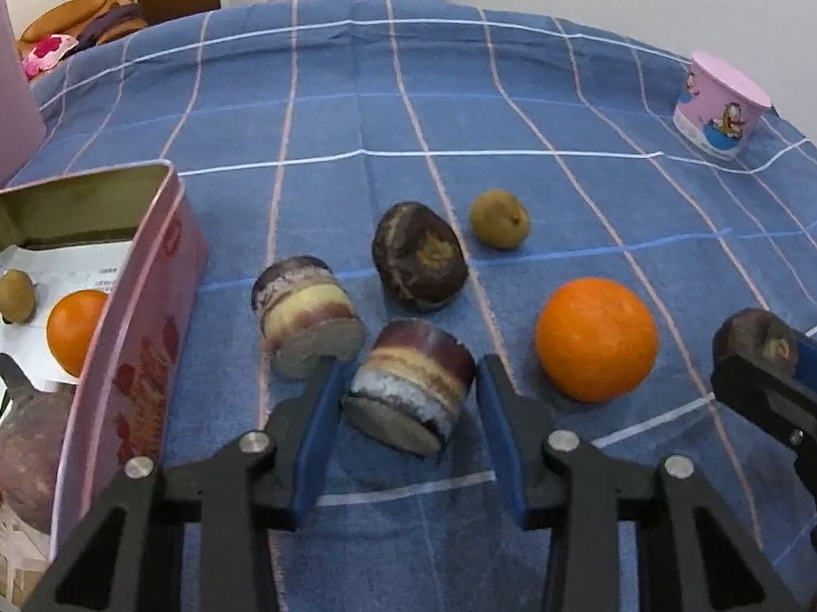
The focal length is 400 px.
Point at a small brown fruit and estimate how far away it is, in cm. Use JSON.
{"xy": [497, 213], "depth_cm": 17.4}
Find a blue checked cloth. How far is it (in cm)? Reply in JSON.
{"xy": [298, 119], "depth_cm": 26.0}
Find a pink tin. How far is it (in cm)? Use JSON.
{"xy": [721, 104], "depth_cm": 26.8}
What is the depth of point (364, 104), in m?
0.28
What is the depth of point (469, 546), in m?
0.10
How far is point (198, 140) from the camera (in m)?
0.24
